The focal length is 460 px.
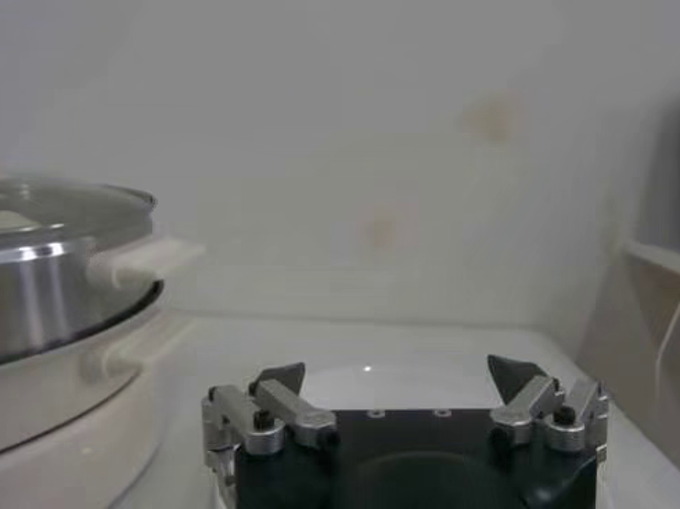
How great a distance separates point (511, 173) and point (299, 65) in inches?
13.60

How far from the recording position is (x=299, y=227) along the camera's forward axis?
69.5 centimetres

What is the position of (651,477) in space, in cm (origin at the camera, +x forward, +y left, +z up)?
(38.5, -28.3, -20.3)

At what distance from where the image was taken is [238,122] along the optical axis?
2.168 feet

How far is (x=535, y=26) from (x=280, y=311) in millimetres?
561

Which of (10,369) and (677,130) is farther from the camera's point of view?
(677,130)

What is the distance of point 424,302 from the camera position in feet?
2.360

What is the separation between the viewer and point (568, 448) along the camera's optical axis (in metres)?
0.136

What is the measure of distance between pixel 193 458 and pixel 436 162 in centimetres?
49.3

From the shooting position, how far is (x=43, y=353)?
27.8cm

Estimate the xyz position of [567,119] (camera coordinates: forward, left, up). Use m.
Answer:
(0.655, -0.338, 0.201)

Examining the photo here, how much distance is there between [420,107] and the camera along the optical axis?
65.3 centimetres

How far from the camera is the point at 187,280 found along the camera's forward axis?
71.4 cm

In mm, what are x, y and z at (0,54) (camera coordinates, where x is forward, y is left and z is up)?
(647, 450, 266)

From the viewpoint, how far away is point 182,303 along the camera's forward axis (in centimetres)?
72.1

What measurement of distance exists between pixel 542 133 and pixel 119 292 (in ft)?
1.968

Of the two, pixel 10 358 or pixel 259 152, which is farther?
pixel 259 152

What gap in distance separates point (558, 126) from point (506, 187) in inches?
4.61

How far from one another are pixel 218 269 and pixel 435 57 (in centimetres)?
44.4

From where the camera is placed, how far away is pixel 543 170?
0.672 m

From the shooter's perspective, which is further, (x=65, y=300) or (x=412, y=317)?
(x=412, y=317)
